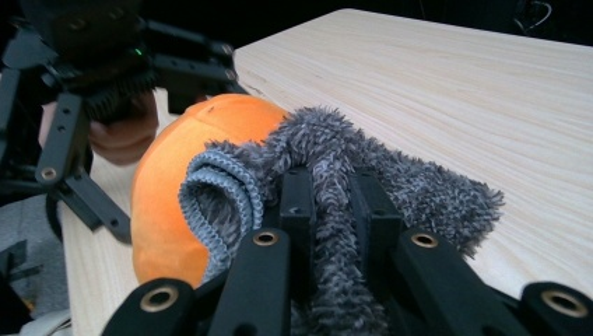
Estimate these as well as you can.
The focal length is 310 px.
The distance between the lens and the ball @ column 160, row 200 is 10.3cm.
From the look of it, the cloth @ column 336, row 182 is 9.4cm from the camera.
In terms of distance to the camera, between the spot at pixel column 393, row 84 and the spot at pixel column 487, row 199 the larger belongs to the spot at pixel column 393, row 84.
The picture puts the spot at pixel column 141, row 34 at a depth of 18.3cm.
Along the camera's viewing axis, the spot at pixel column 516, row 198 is 22.4cm out.
